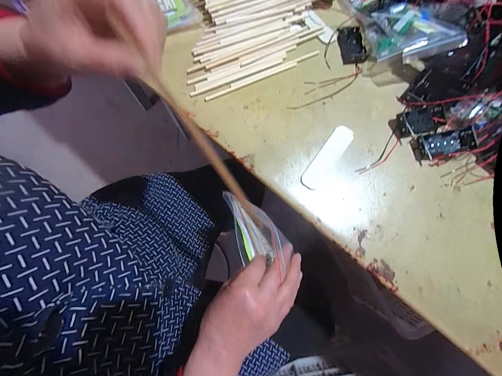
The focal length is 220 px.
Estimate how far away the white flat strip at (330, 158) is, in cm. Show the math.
Edges: (348, 127), (306, 188)
Actual size ~ 10.1 cm
Size in pixels = sqrt((348 - 306)**2 + (188 - 127)**2) = 74 px
Distance from the camera = focal length * actual size / size in pixels = 220 * 10.1 / 74 = 30.0 cm
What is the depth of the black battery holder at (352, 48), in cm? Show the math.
Edges: (345, 26), (355, 65)
Actual size ~ 6.3 cm
Size in pixels = sqrt((355 - 345)**2 + (65 - 26)**2) = 40 px
Distance from the camera = focal length * actual size / size in pixels = 220 * 6.3 / 40 = 34.6 cm
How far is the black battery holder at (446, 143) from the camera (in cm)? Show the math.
Edges: (418, 149), (476, 138)
Actual size ~ 7.8 cm
Size in pixels = sqrt((476 - 418)**2 + (149 - 138)**2) = 59 px
Distance from the camera = focal length * actual size / size in pixels = 220 * 7.8 / 59 = 29.1 cm
